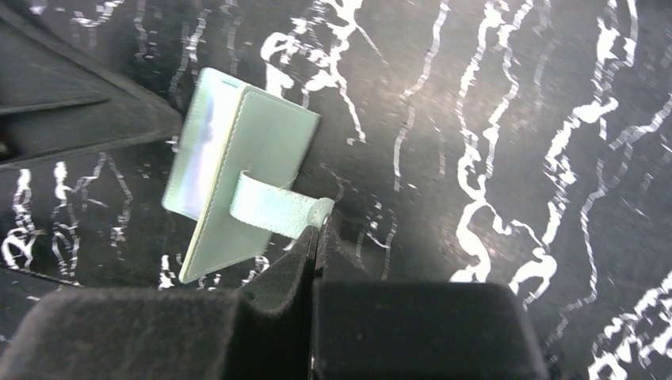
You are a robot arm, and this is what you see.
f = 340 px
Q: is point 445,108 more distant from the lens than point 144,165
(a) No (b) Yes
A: (a) No
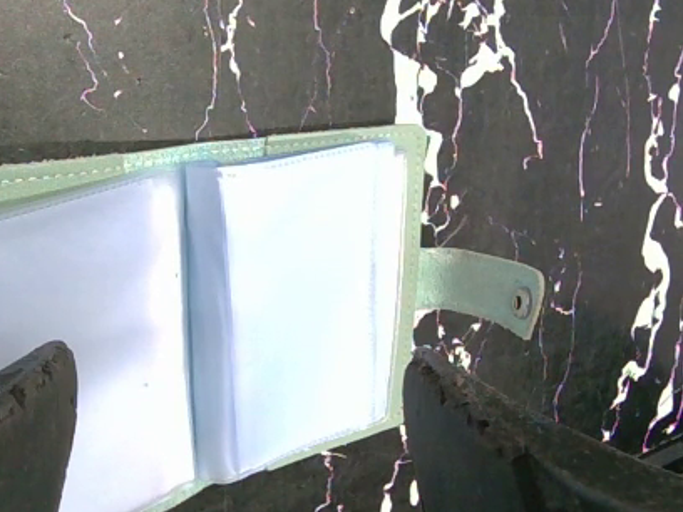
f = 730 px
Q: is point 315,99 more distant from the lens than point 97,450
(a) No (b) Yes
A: (b) Yes
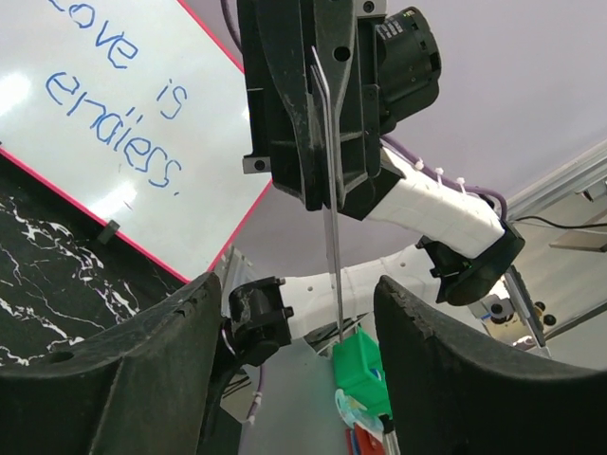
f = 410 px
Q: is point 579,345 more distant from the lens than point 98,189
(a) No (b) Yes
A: (b) Yes
